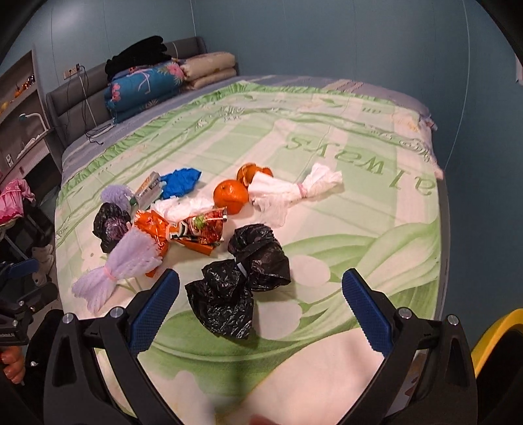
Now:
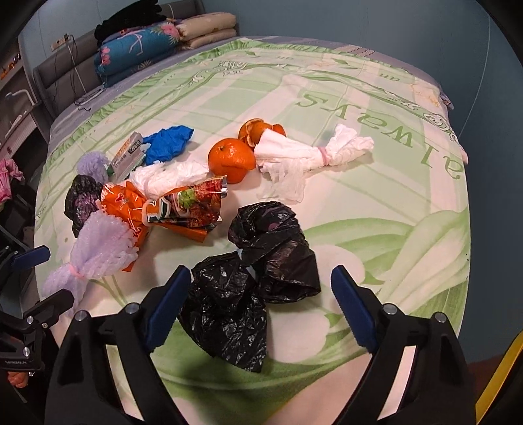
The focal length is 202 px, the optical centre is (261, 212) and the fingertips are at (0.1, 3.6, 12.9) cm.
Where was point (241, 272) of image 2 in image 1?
[235, 270]
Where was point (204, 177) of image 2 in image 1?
[210, 208]
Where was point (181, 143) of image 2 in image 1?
[191, 182]
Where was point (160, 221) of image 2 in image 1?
[179, 238]
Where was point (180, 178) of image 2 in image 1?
[192, 210]
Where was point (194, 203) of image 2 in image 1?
[204, 225]
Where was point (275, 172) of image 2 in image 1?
[262, 204]
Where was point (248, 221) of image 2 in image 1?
[241, 237]
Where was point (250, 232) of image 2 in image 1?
[242, 245]
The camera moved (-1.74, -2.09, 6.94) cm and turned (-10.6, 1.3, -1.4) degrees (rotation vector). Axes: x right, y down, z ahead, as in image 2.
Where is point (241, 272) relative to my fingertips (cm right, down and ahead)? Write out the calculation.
Same point in image 1: (235, 270)
Lens distortion: small
Without the rotation = (235, 270) rotated by (10.6, -1.3, 1.4) degrees = (230, 231)
Parallax in y = 231 - 272 = -41 px
Pixels from centre = 231 - 212 = 19 px
Depth = (focal length · move down - pixels from centre · move ahead) / parallax = (202 · (-2.09) - 19 · 6.94) / (-41) = (-422.18 - 131.86) / (-41) = -554.04 / (-41) = 13.5 cm
Right of the camera = (x - centre x) · depth / focal length = (241 - 261) · 13.5 / 202 = -1.3 cm
Down from the camera = (y - centre y) · depth / focal length = (272 - 212) · 13.5 / 202 = 4.0 cm
From the fingertips = (right, down, depth) - fingertips = (-1.3, 4.0, 13.5) - (0.1, 3.6, 12.9) = (-1.4, 0.4, 0.6) cm
Would the fingertips close on that exact spot? yes
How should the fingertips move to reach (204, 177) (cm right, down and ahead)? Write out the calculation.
Same point in image 1: (210, 208)
Lens distortion: small
Without the rotation = (210, 208) rotated by (10.6, -1.3, 1.4) degrees = (204, 169)
Parallax in y = 169 - 177 = -8 px, too small to triangulate
Depth by eye ≈ 21.6 cm
Right of the camera ≈ -6.3 cm
Down from the camera ≈ -3.9 cm
From the fingertips = (right, down, depth) - fingertips = (-6.3, -3.9, 21.6) - (0.1, 3.6, 12.9) = (-6.4, -7.5, 8.7) cm
Would the fingertips close on that exact spot? no
